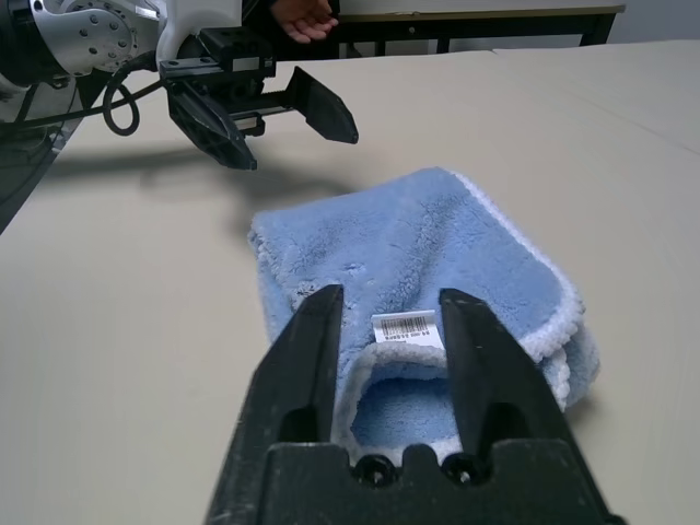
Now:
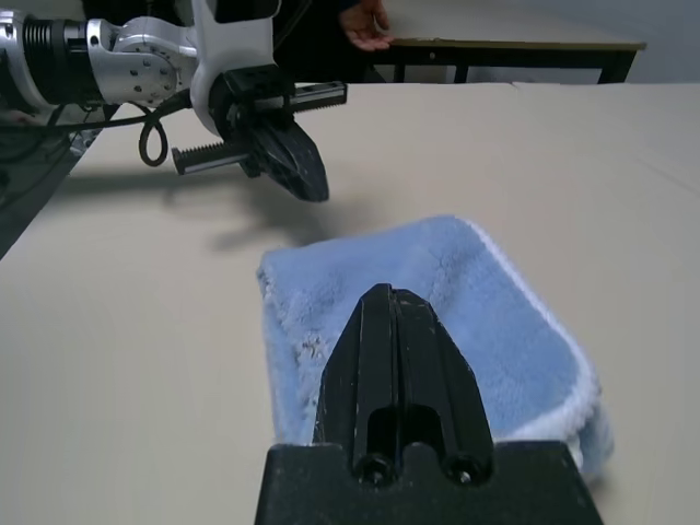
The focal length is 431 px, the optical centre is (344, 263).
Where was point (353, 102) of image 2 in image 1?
[333, 76]
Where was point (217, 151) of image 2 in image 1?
moved
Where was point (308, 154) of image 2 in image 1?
moved
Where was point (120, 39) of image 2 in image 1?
moved
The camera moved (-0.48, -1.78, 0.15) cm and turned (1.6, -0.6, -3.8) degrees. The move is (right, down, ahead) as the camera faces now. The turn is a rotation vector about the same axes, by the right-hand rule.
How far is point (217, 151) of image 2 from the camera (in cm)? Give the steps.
In image 1: it moved, so can't triangulate
Depth ≈ 29.3 cm
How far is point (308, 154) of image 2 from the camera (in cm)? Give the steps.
In image 1: it moved, so can't triangulate
Depth ≈ 27.1 cm
